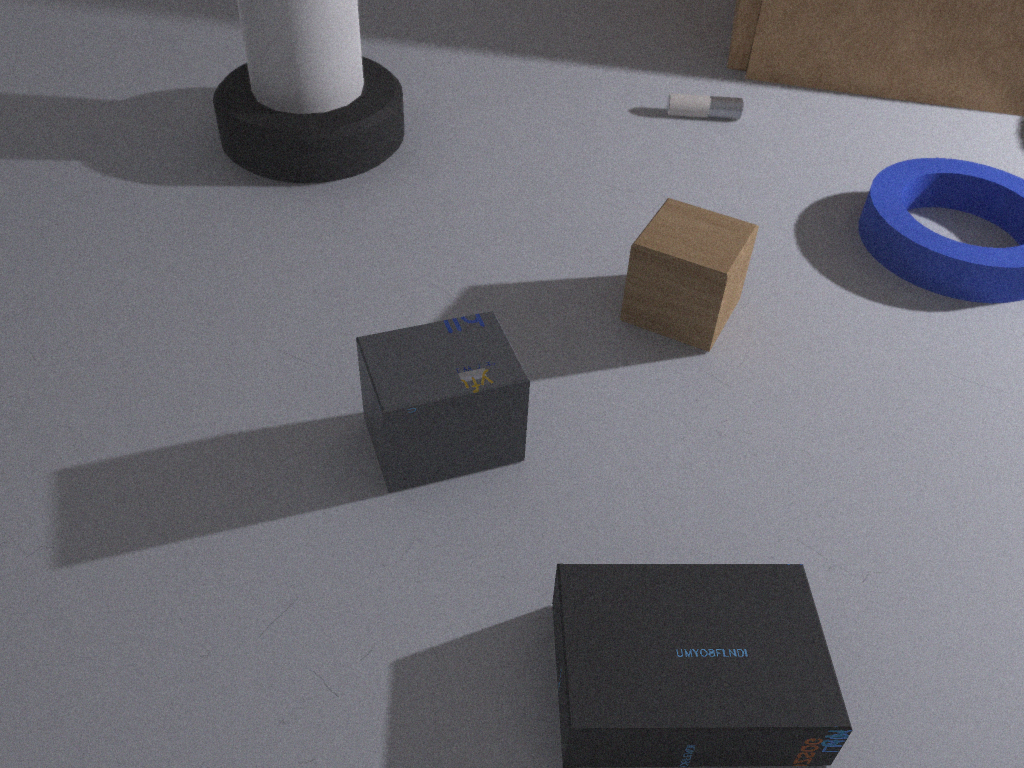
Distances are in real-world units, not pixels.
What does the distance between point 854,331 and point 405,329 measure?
0.24 meters

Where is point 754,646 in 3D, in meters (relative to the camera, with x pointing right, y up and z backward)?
(0.083, -0.089, -0.319)

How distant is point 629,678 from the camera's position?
0.31 metres

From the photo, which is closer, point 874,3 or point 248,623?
point 248,623

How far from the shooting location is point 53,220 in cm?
52.9

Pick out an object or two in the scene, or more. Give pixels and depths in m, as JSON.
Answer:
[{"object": "box", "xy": [693, 667], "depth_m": 0.312}]

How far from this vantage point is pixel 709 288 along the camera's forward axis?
444 mm

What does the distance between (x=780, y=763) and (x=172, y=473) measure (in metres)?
0.27

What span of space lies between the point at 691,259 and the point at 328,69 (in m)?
0.25

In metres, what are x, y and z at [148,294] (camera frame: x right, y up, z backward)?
(-0.188, 0.046, -0.485)

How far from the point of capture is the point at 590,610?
0.33 meters

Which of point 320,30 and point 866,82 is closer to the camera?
point 320,30

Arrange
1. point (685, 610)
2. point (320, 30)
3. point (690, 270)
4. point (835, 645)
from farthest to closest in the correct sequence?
point (320, 30), point (690, 270), point (835, 645), point (685, 610)

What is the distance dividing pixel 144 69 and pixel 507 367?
44.2 centimetres

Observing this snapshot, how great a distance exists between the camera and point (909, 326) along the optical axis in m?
0.49

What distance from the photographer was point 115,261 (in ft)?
1.65

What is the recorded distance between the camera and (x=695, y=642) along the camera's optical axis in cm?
31.9

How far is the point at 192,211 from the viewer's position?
54.1 centimetres
